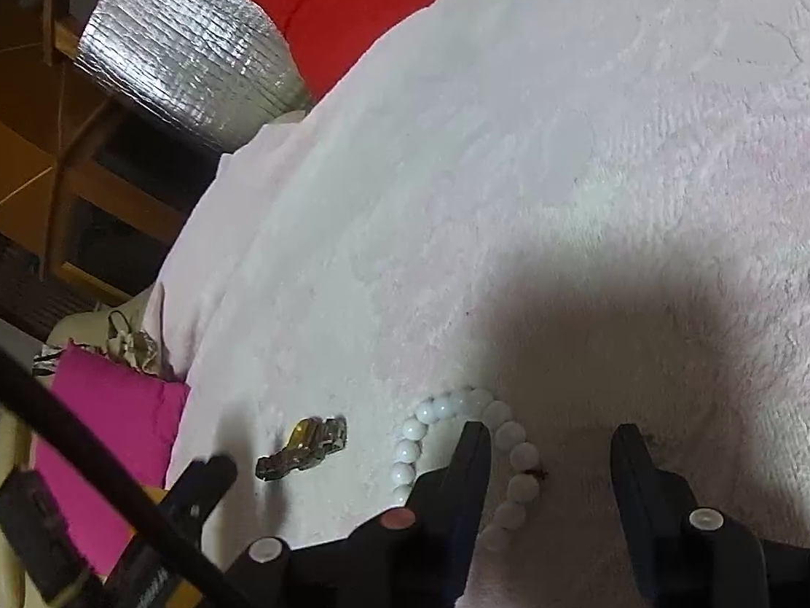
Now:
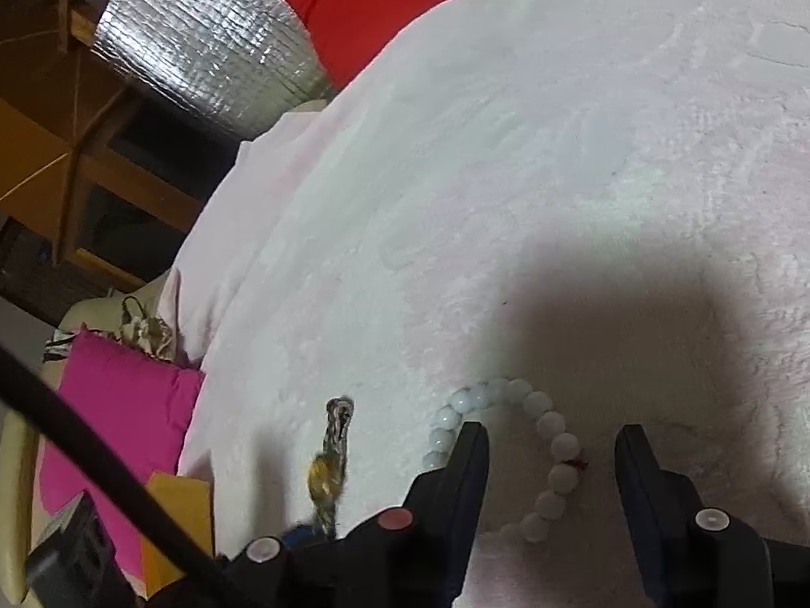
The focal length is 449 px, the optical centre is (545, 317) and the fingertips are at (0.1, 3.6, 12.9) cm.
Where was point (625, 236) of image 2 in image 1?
[586, 243]
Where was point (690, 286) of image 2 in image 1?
[651, 291]
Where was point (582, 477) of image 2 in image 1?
[543, 486]
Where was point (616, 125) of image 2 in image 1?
[579, 131]
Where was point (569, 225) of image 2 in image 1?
[531, 234]
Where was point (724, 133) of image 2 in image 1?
[686, 134]
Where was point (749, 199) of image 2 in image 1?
[711, 201]
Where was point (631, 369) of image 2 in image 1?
[590, 378]
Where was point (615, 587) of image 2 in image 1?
[578, 596]
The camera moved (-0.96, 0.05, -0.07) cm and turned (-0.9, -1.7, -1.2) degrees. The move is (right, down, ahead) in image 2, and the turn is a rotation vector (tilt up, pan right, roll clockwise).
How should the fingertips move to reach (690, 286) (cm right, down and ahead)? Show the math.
Same point in image 1: (651, 291)
Lens distortion: too large to triangulate
Estimated depth ~ 14.2 cm
Right of the camera ~ 4.8 cm
Down from the camera ~ -1.0 cm
From the fingertips = (right, down, depth) - fingertips = (4.8, -1.0, 14.2) - (0.1, 3.6, 12.9) = (4.7, -4.6, 1.3) cm
Between the fingers? no
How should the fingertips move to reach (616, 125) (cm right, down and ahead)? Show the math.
Same point in image 1: (579, 131)
Lens distortion: too large to triangulate
Estimated depth ~ 18.8 cm
Right of the camera ~ 3.2 cm
Down from the camera ~ -8.7 cm
From the fingertips = (right, down, depth) - fingertips = (3.2, -8.7, 18.8) - (0.1, 3.6, 12.9) = (3.1, -12.3, 5.9) cm
Between the fingers? no
